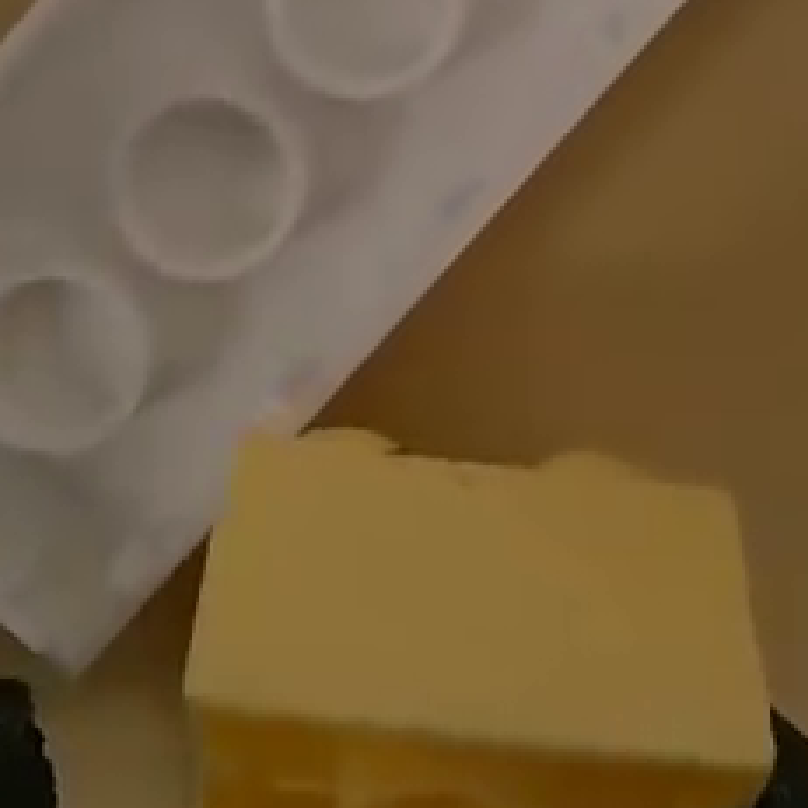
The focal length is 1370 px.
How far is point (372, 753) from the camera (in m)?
0.072
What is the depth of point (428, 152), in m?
0.092
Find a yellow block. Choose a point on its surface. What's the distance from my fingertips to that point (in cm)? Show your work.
Where the fingertips would meet: pixel (358, 760), depth ≈ 9.5 cm
Yellow block: pixel (473, 687), depth ≈ 7.2 cm
Ahead = object depth − fingertip depth = 7.2 − 9.5 = -2.3 cm
Right of the fingertips ≈ 0.6 cm
Down from the fingertips ≈ -1.2 cm
Distance = √(ahead² + right² + down²) = √((-2.3)² + 0.6² + (-1.2)²) = 2.7 cm
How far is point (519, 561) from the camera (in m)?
0.078
